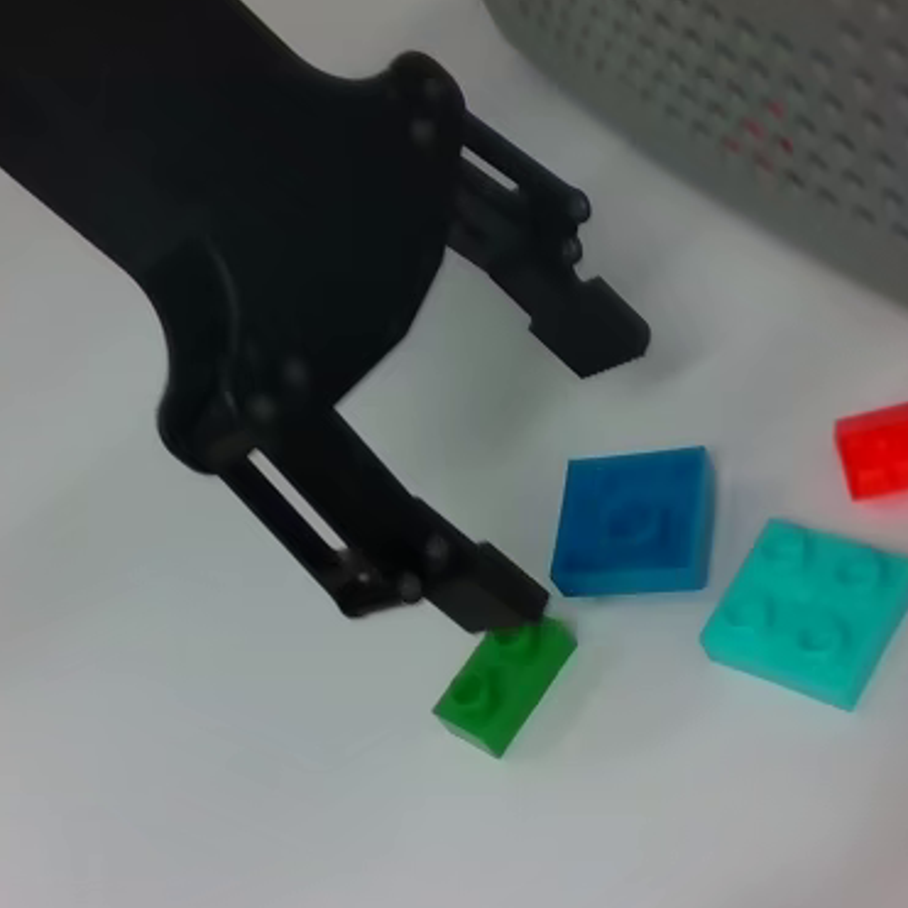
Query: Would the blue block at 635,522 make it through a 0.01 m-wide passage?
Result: No.
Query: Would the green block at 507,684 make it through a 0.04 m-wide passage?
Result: Yes.
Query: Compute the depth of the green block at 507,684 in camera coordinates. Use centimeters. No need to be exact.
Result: 32 cm, roughly.
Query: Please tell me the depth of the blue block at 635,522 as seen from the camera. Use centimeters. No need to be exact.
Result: About 32 cm from the camera.
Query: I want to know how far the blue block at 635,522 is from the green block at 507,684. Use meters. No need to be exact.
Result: Around 0.04 m, point to point.
